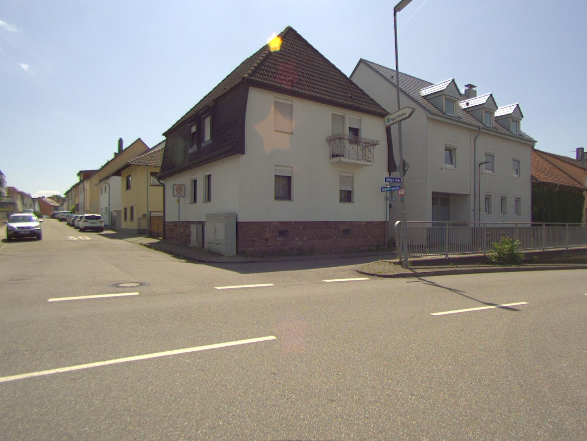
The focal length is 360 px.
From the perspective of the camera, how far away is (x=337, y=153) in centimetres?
1665

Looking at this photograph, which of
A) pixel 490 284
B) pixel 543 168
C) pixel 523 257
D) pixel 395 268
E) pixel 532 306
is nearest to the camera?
pixel 532 306

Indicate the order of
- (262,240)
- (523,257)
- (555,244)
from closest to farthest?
(262,240) < (523,257) < (555,244)

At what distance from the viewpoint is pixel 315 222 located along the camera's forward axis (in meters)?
16.9

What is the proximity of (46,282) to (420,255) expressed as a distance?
37.2 ft

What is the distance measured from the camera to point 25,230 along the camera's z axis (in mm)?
22672

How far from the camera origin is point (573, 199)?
111 feet

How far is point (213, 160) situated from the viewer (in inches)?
649

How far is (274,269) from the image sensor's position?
35.7ft

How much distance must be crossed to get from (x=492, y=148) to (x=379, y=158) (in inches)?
476

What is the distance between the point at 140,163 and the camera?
30027 mm

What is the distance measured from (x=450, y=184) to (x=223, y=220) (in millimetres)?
15813

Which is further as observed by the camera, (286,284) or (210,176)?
(210,176)

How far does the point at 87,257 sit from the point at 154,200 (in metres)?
18.3

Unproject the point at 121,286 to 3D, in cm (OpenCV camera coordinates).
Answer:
(-356, 132, 753)

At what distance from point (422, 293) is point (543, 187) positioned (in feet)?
96.0

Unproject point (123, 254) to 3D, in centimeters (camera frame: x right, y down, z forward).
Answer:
(-677, 131, 1445)

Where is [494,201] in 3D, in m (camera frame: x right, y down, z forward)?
(14.70, -1.30, 26.27)

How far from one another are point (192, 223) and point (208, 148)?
367 cm

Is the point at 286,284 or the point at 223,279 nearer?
the point at 286,284

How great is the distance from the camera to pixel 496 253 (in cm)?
1486

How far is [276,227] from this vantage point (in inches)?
618
